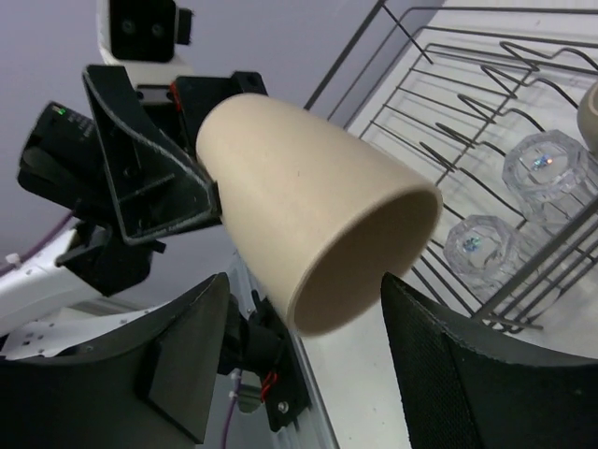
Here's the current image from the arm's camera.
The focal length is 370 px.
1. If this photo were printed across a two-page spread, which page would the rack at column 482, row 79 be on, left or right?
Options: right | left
right
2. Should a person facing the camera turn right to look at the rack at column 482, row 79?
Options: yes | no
no
